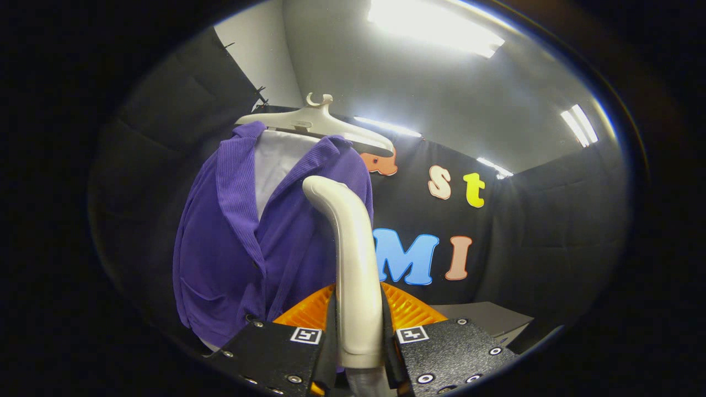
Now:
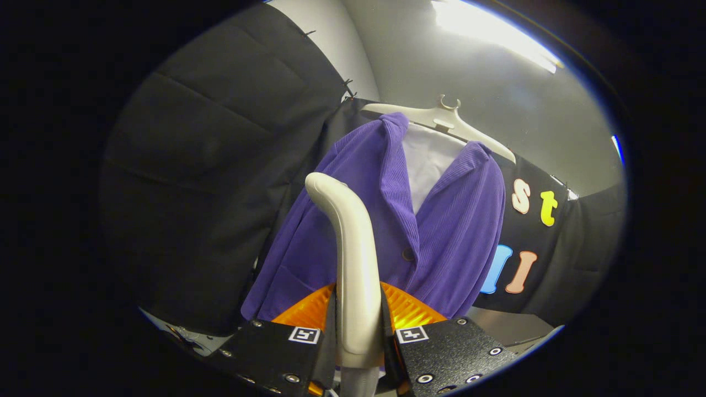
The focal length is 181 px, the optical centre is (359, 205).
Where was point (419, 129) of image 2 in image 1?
[272, 135]
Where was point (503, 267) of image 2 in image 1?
[433, 256]
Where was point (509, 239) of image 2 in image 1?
[430, 227]
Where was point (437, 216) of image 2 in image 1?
[278, 222]
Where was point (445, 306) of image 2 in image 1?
hidden
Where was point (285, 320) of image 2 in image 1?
on the gripper
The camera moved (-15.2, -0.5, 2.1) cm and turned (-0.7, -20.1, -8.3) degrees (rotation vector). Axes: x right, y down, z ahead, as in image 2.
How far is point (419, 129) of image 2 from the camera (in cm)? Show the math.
In image 1: (272, 135)
Lens distortion: too large to triangulate
Depth by eye ~ 32.5 cm
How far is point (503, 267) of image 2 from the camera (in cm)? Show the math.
In image 1: (433, 256)
Lens distortion: too large to triangulate
Depth by eye ~ 66.7 cm
